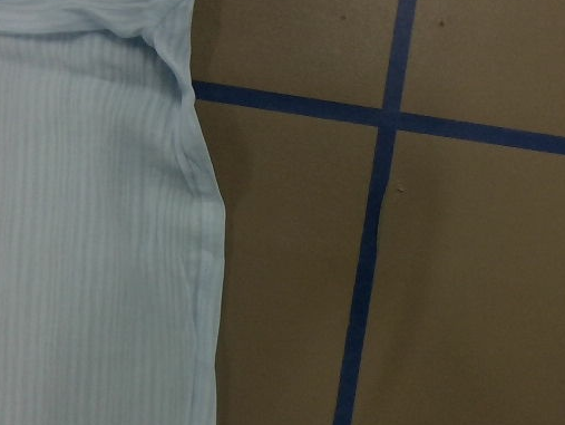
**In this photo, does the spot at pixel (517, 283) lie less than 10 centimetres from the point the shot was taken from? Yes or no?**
no

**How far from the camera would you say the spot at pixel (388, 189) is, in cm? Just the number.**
27.8

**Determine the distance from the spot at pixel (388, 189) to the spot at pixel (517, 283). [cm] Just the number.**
8.8

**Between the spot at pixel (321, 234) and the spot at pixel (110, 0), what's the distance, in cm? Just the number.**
16.4

